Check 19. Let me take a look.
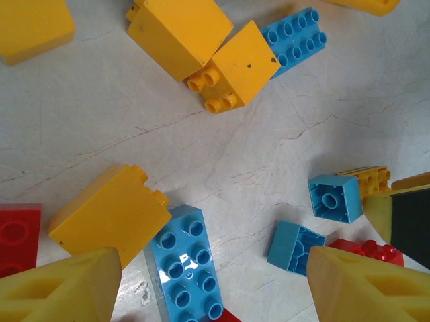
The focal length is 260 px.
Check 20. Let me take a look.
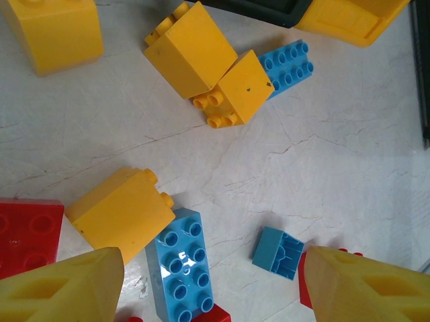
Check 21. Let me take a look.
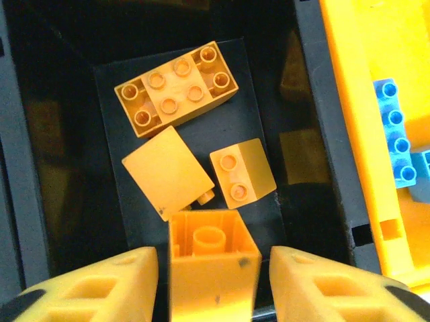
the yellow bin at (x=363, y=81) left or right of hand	right
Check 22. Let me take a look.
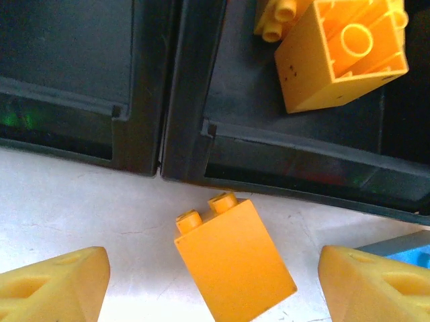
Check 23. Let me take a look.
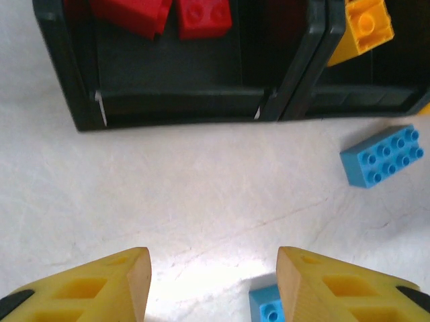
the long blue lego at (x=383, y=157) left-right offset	6 inches right
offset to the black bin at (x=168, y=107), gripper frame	1 inch left; 1 inch up; 3 inches forward
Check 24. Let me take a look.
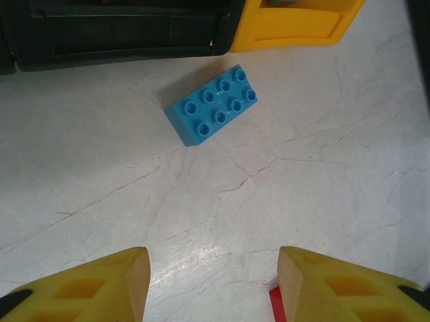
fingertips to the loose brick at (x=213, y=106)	0 inches right; 1 inch up; 5 inches forward
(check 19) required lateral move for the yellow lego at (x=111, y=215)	left
